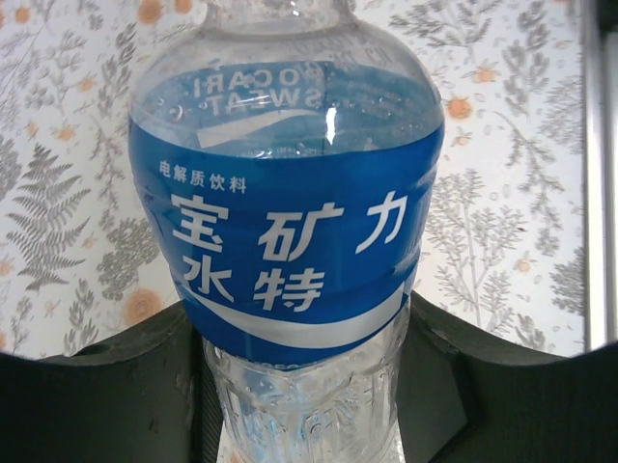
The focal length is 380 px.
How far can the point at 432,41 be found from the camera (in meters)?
0.348

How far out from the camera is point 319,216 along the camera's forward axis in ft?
0.188

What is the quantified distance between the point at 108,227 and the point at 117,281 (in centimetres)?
5.6

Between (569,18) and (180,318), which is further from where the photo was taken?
(569,18)

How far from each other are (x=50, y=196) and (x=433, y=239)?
0.387 meters

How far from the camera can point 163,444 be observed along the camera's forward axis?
0.077 m

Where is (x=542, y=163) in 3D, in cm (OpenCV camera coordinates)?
(20.0, -5.8, 31.7)

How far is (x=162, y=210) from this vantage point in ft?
0.208

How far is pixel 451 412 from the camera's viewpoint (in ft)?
0.227

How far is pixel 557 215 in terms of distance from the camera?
0.309m

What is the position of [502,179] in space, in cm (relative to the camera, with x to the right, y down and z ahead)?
(16.8, -4.5, 32.0)

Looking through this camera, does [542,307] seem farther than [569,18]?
No

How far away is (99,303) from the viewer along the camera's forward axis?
368mm

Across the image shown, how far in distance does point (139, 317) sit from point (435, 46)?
376 millimetres

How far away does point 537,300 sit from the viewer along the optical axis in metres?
0.303

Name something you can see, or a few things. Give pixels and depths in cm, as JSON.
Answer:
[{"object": "whole bottle", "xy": [291, 242], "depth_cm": 5.8}]

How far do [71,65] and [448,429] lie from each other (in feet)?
1.641

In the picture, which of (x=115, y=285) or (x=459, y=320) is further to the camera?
(x=115, y=285)
